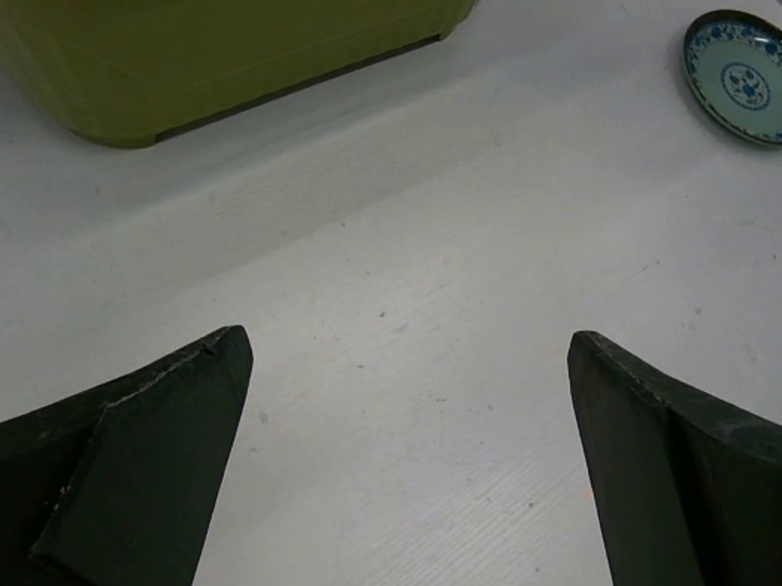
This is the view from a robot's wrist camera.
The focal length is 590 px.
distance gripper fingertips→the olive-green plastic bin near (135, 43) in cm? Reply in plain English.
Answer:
Distance from the fingertips to the olive-green plastic bin: 23.7 cm.
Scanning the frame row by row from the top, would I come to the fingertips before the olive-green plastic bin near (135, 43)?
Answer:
No.
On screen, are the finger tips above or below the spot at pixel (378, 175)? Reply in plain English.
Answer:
The finger tips appear below the spot at pixel (378, 175) in the photo.
